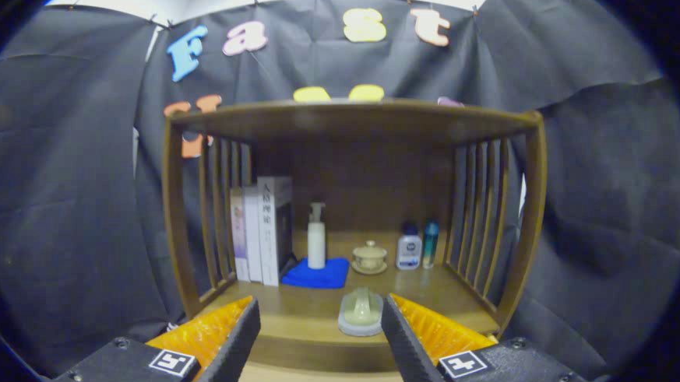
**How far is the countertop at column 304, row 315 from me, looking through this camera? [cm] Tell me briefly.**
Looks like 38.7 cm.

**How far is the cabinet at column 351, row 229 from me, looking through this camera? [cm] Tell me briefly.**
Looks like 63.7 cm.

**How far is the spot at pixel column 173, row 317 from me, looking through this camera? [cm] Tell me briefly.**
Looks like 94.3 cm.

